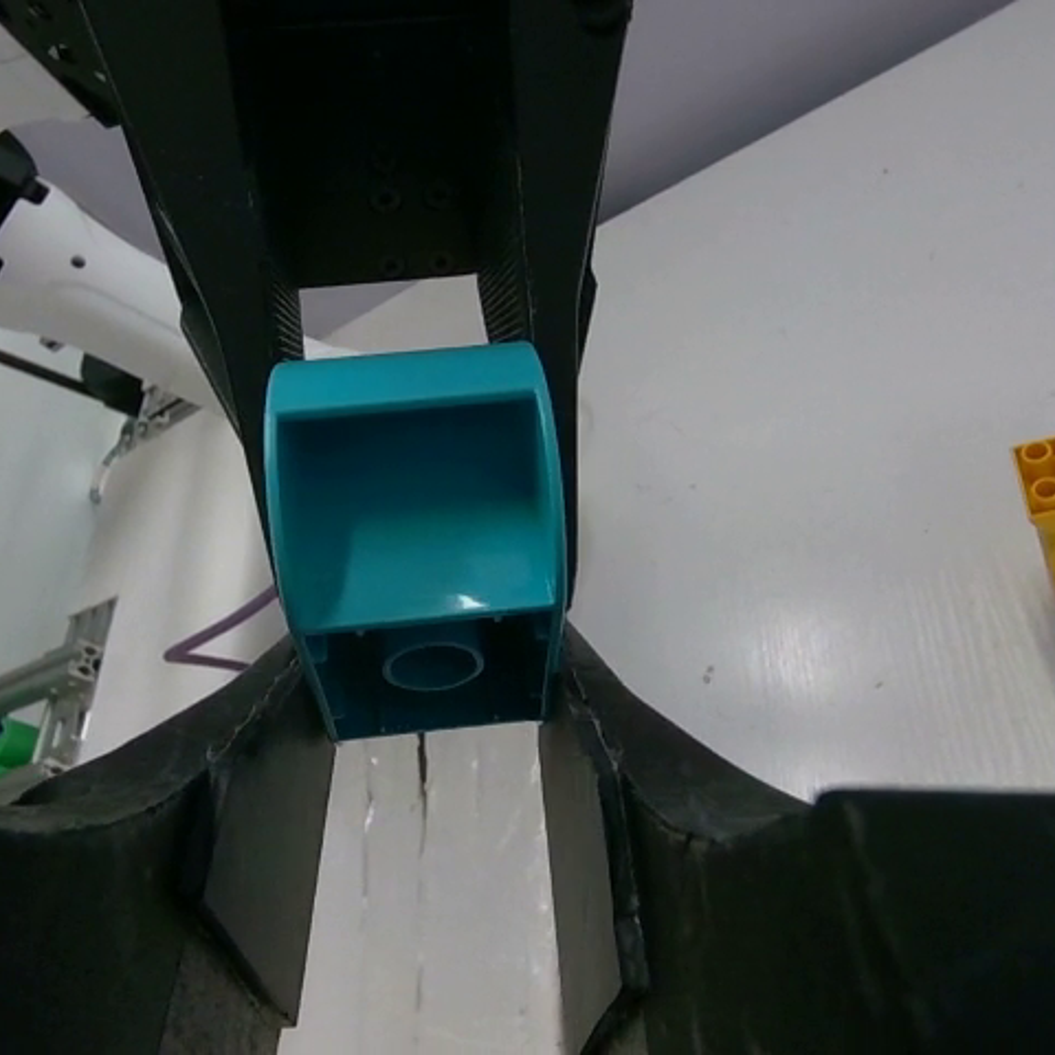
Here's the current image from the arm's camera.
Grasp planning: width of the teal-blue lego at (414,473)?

About 3.4 cm.

